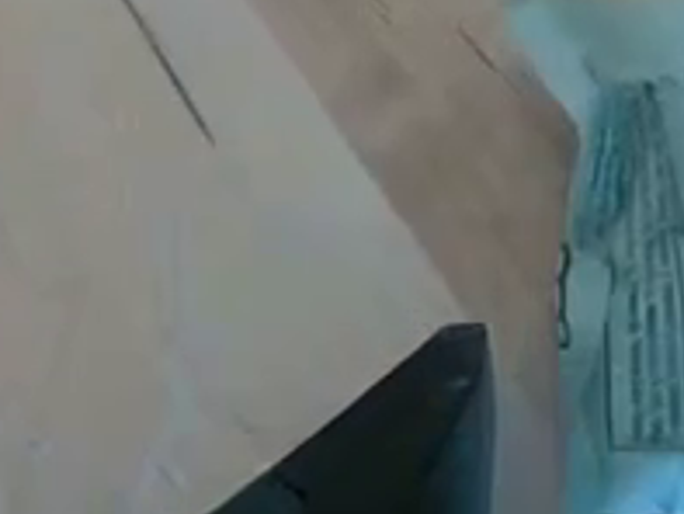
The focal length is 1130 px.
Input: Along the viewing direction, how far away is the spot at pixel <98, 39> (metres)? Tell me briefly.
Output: I'd estimate 0.129 m.
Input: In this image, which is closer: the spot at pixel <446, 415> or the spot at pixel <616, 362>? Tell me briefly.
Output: It's the spot at pixel <446, 415>.
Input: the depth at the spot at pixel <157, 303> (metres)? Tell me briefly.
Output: About 0.118 m.
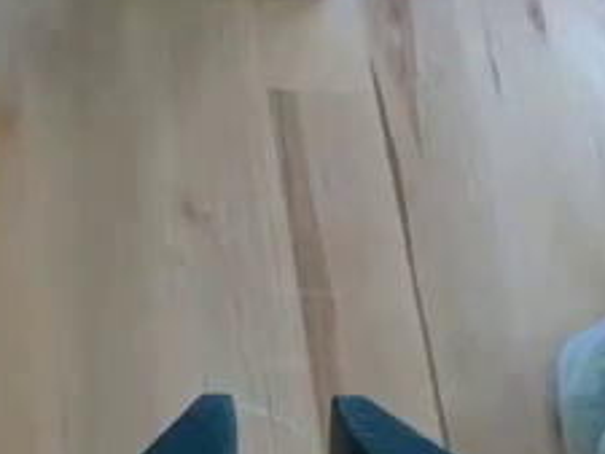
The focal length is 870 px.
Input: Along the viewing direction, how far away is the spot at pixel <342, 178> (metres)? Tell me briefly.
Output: I'd estimate 0.317 m.
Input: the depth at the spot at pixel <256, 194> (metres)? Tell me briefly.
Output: About 0.301 m.
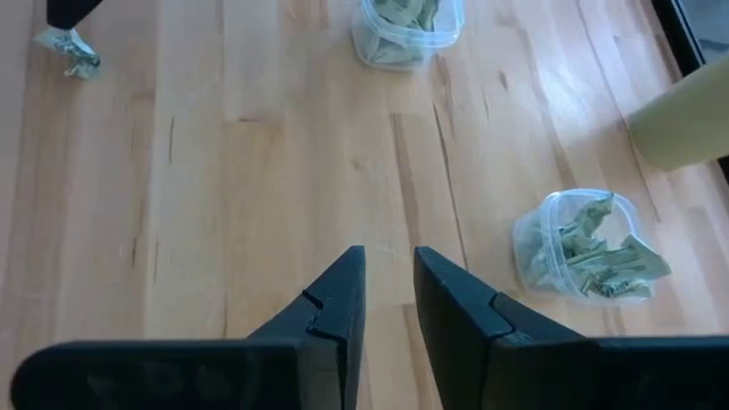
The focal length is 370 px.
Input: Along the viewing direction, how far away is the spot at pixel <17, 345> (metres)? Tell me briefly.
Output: I'd estimate 0.197 m.
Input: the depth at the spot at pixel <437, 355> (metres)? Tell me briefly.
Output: About 0.087 m.
